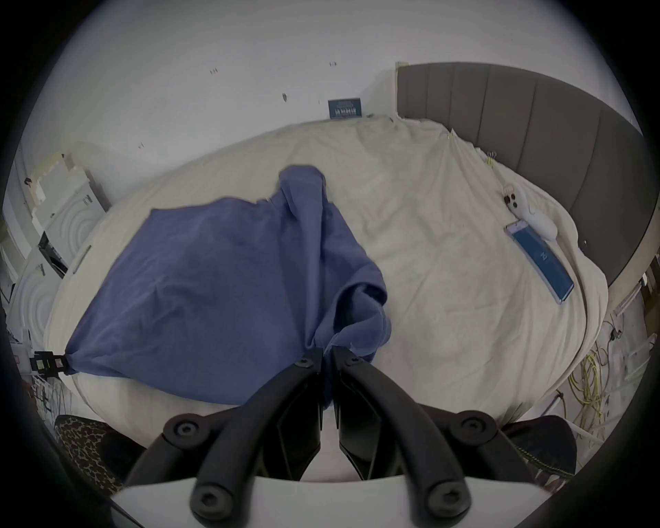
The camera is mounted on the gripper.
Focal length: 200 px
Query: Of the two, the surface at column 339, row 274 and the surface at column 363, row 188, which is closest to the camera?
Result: the surface at column 339, row 274
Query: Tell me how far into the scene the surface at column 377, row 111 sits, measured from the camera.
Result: 0.869 m
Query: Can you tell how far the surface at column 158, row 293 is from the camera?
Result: 0.188 m
